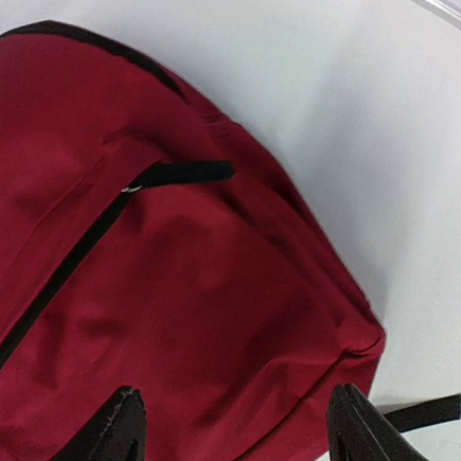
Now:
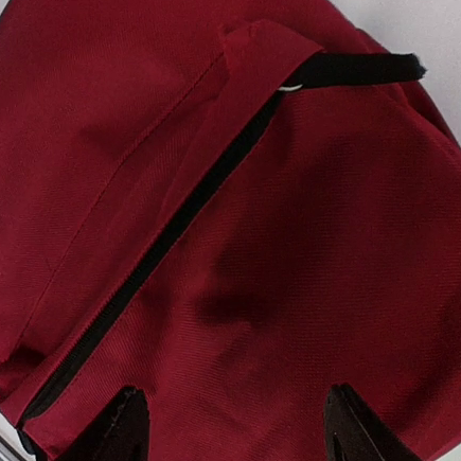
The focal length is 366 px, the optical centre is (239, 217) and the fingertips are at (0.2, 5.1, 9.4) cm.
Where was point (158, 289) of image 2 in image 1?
[56, 312]
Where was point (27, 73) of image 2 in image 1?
out of view
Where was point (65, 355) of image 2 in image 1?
out of view
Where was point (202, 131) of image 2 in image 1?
[82, 213]
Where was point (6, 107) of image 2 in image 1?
out of view
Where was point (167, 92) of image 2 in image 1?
[72, 175]
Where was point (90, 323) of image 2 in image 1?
[12, 334]
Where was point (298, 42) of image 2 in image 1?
[143, 156]
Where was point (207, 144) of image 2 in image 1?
[84, 221]
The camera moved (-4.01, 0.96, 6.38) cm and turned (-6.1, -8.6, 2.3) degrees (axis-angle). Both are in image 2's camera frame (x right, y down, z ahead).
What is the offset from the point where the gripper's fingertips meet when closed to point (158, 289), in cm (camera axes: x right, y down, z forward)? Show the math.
Match in image 1: (56, 312)
Lens distortion: too large to triangulate
Depth by eye ≈ 14.0 cm
Right of the camera = (x - centre x) · depth / focal length = (158 - 239) · 14.0 / 366 = -3.1 cm
Down from the camera = (y - centre y) · depth / focal length = (289 - 217) · 14.0 / 366 = 2.8 cm
From the fingertips = (right, down, depth) - fingertips = (-3.1, 2.8, 14.0) - (0.2, 5.1, 9.4) = (-3.3, -2.3, 4.6) cm
Would the fingertips close on that exact spot? no
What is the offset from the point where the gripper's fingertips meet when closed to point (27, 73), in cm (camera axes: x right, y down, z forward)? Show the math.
Match in image 1: out of view, so can't triangulate
Depth by eye ≈ 15.3 cm
Right of the camera ≈ -10.7 cm
Down from the camera ≈ -7.3 cm
From the fingertips = (right, down, depth) - fingertips = (-10.7, -7.3, 15.3) - (0.2, 5.1, 9.4) = (-10.9, -12.4, 5.9) cm
Would the fingertips close on that exact spot? no
